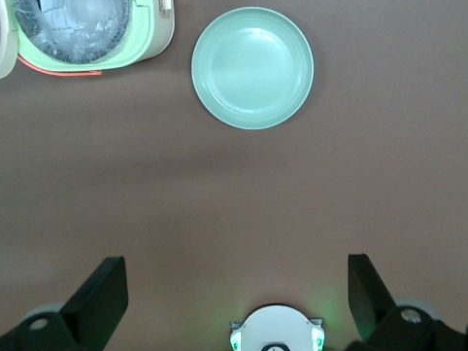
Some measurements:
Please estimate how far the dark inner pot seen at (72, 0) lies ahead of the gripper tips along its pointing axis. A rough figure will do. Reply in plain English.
12 inches forward.

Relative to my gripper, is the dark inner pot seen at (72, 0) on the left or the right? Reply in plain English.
Going by the photo, left.

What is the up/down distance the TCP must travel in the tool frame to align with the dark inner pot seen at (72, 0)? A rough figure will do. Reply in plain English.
6 inches up in the wrist view.

